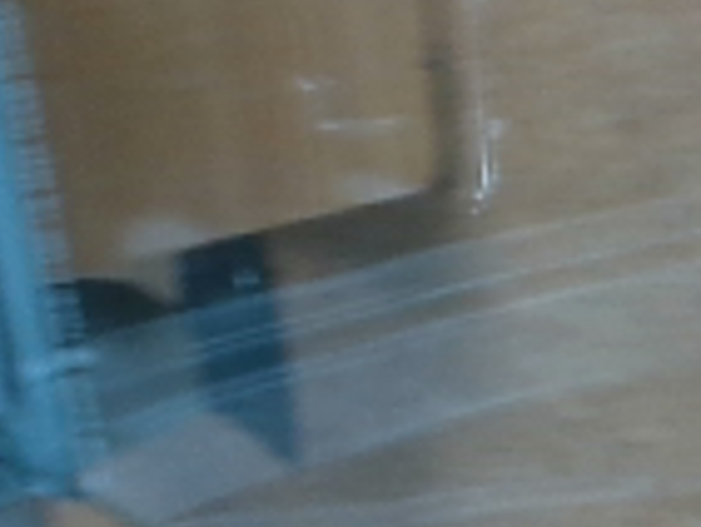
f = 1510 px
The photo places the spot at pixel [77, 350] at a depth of seventeen centimetres.
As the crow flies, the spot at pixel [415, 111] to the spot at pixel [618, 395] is five centimetres.
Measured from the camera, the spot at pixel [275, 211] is twenty centimetres away.
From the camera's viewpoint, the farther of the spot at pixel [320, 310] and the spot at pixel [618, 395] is the spot at pixel [320, 310].
